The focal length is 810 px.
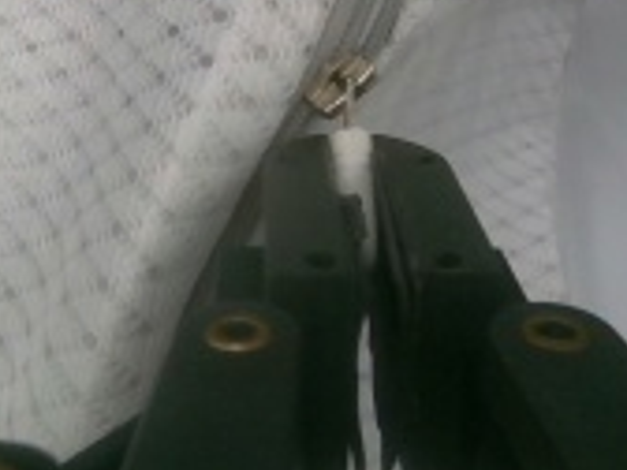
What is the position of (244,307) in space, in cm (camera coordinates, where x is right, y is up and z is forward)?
(-0.7, -0.7, 7.7)

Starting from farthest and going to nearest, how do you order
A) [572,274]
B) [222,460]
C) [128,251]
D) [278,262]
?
[572,274]
[128,251]
[278,262]
[222,460]

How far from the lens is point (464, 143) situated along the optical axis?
177 mm

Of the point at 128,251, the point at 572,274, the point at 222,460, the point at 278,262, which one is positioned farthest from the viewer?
the point at 572,274

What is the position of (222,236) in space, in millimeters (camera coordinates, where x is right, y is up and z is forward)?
(-13, 0, 118)

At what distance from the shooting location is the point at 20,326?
142 mm

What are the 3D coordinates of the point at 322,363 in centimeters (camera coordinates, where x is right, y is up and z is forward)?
(0.1, -1.2, 8.0)

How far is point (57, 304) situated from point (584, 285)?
121 mm

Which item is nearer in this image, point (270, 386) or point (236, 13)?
point (270, 386)

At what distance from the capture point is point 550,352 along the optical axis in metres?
0.070

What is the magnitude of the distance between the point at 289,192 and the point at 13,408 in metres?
0.070

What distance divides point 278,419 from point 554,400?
0.069ft

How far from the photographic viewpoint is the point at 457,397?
0.079 meters

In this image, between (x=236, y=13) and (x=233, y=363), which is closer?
(x=233, y=363)

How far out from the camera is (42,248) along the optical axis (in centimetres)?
14.3

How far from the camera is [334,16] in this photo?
0.120 metres

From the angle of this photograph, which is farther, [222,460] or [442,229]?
[442,229]

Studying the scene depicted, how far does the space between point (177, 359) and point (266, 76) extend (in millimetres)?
50

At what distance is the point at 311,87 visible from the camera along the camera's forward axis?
120mm

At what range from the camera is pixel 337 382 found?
0.080 meters

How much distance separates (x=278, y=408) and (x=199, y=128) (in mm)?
54

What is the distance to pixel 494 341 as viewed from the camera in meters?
0.071
